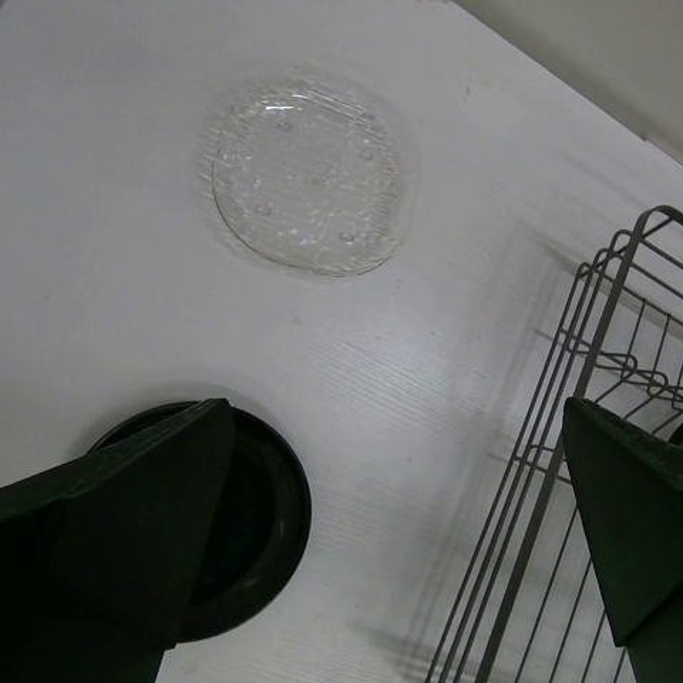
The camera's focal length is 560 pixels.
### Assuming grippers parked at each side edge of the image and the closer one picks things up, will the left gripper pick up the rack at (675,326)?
no

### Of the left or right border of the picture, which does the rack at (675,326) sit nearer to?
right

